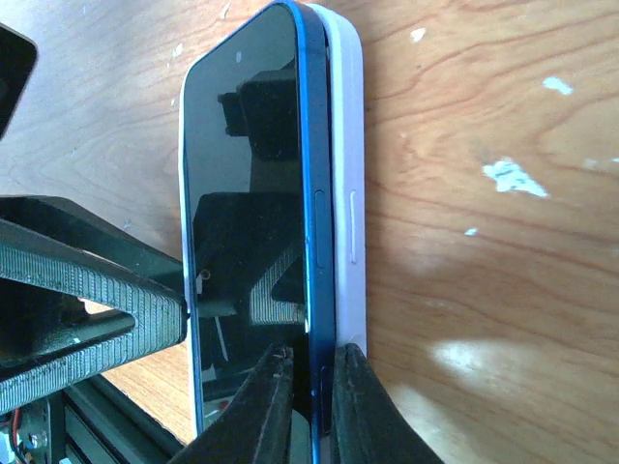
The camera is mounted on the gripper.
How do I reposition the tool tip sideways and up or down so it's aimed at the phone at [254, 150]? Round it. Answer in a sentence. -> For the TCP to aim directly at the phone at [254, 150], the required in-plane correction is 2 cm to the left and 4 cm up.
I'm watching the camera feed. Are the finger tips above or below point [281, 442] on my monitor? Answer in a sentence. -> The finger tips appear above point [281, 442] in the frame.
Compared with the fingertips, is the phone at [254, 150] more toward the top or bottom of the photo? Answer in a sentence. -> The phone at [254, 150] is closer to the top edge than the fingertips.
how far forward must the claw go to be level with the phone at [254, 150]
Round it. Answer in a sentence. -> Moving straight along its axis, the tool tip reaches the level of the phone at [254, 150] after 3 cm.
